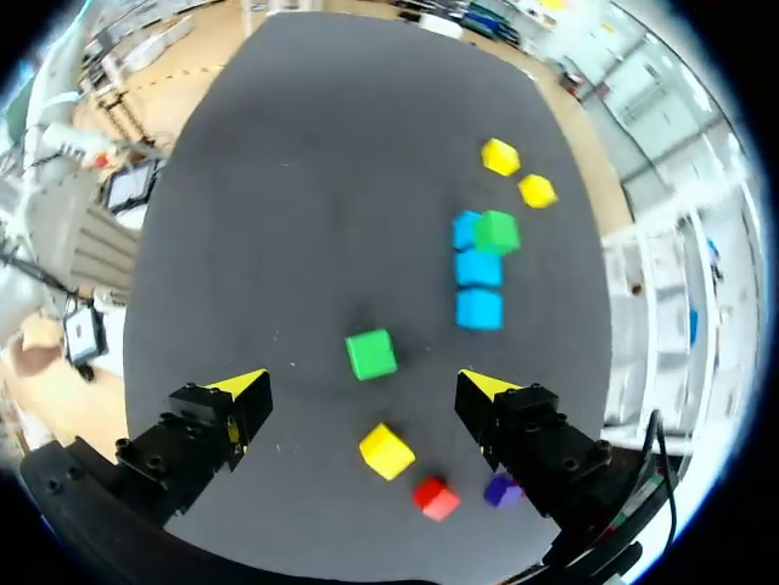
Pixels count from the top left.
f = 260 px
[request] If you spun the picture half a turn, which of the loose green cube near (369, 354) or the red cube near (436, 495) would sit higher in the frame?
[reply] the red cube
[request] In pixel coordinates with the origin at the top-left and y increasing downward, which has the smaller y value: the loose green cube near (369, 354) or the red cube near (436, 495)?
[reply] the loose green cube
